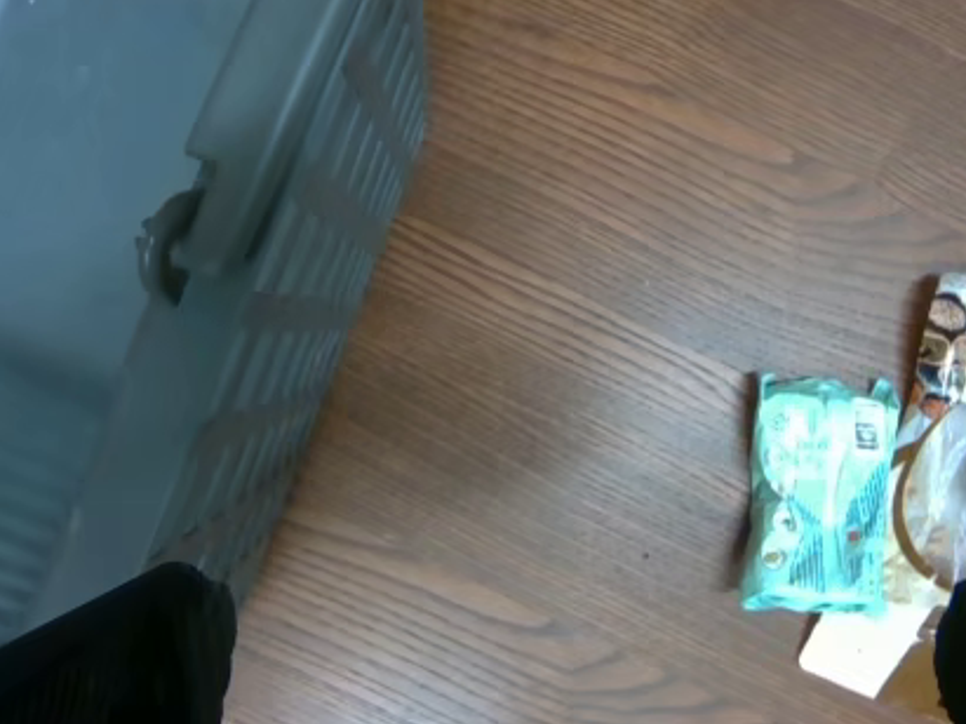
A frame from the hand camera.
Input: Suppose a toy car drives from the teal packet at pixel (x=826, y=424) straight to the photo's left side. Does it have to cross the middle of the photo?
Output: Yes
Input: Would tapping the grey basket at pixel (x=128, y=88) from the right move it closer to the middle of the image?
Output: No
